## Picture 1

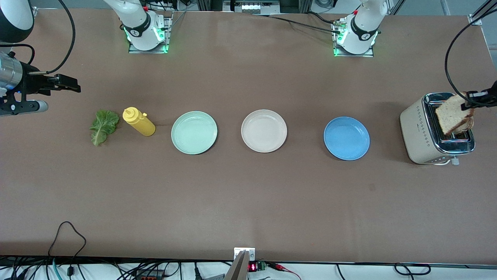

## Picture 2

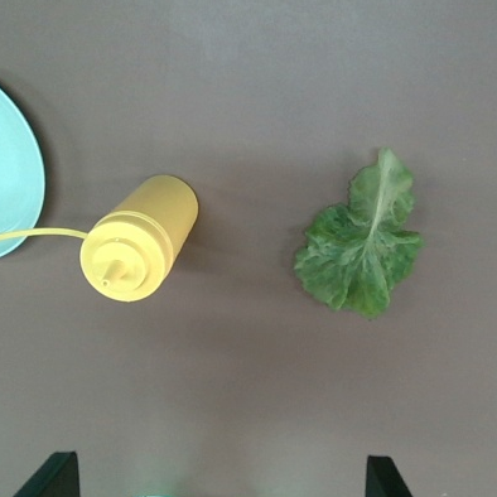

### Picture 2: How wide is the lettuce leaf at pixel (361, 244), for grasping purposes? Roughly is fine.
About 11 cm

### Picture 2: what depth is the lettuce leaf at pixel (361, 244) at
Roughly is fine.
About 48 cm

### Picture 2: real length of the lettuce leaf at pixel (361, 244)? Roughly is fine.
About 15 cm

